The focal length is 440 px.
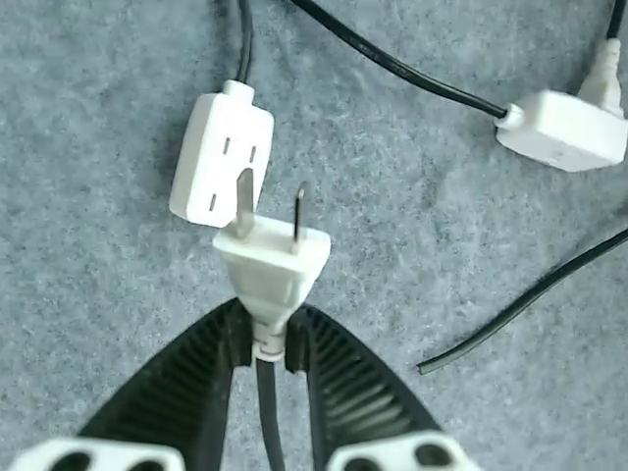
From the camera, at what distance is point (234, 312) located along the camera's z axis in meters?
0.119

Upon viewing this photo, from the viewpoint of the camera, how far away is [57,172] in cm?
19.2

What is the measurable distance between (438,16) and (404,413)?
0.210m

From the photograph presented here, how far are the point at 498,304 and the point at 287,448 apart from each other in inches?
5.53

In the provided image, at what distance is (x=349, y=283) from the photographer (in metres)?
0.229

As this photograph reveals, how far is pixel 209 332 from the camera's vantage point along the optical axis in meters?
0.111

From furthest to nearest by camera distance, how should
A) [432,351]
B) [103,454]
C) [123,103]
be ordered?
[432,351], [123,103], [103,454]

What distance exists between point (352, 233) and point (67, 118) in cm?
13.9

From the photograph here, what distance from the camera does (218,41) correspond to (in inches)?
8.01

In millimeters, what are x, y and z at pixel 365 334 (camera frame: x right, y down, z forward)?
(30, 53, 233)

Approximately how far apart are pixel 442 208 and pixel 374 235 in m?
0.041

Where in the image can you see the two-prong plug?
[272, 259]

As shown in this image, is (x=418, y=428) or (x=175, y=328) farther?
(x=175, y=328)

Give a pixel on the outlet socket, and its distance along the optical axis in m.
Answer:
(221, 158), 0.181 m

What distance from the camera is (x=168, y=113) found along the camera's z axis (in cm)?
20.1

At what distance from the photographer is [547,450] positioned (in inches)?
10.83

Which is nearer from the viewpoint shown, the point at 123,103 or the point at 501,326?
the point at 123,103

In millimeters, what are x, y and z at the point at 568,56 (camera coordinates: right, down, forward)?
(145, -98, 249)

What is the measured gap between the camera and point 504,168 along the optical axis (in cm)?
24.5
